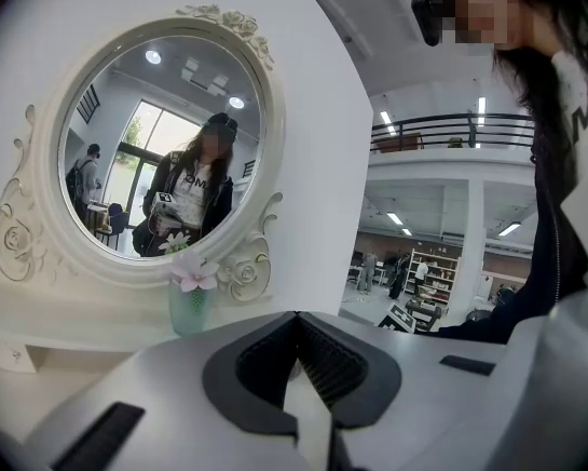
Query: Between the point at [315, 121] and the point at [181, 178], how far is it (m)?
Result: 0.452 meters.
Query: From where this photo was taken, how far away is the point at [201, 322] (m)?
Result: 0.258 meters.
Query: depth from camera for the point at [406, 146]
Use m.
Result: 2.267 meters.
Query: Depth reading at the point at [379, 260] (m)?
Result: 5.217 meters.
